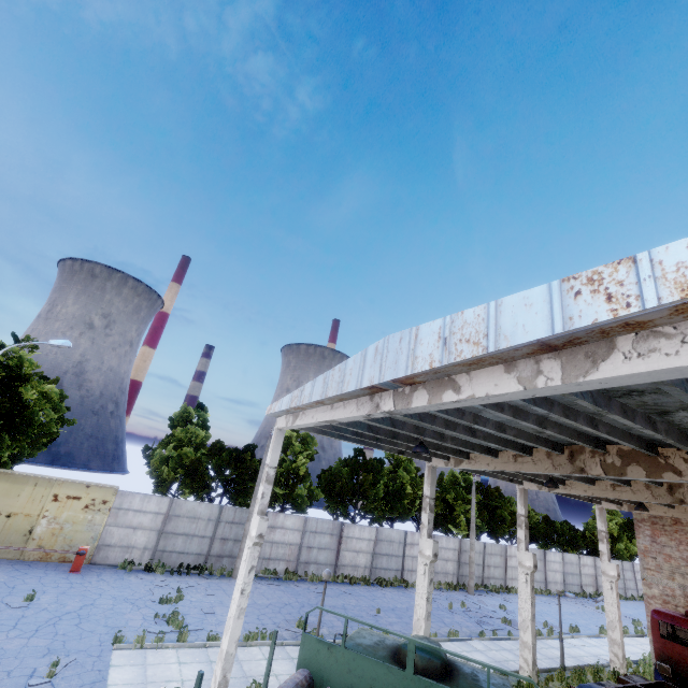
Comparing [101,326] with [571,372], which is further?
[101,326]

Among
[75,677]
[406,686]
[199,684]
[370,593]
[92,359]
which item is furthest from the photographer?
[92,359]

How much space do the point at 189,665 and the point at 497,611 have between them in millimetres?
22273

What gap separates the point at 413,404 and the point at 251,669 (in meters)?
12.3

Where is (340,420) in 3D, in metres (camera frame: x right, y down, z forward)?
(-0.09, 1.87, 8.38)

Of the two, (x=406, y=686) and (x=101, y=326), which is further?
(x=101, y=326)

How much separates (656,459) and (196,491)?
26.0 metres

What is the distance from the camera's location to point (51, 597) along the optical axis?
1403cm

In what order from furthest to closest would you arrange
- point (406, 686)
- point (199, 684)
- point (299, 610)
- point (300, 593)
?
point (300, 593) > point (299, 610) > point (406, 686) > point (199, 684)

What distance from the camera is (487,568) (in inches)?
1230

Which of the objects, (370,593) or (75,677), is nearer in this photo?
(75,677)

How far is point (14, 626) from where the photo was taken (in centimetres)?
1154

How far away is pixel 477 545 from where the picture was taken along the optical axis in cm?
3127

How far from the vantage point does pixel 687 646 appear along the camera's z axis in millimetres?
14516

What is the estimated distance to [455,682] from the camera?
5.28 meters

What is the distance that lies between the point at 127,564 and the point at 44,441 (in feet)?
56.9

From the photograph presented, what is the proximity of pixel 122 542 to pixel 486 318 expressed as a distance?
77.3 ft

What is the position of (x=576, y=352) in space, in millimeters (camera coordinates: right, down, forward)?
(2546, 88, 3764)

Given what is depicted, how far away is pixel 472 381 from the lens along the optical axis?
492 cm

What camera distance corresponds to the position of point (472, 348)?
4578mm

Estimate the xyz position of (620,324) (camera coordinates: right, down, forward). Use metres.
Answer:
(2.61, -0.19, 3.24)

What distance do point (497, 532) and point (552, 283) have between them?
1624 inches

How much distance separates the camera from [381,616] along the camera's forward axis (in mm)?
18938
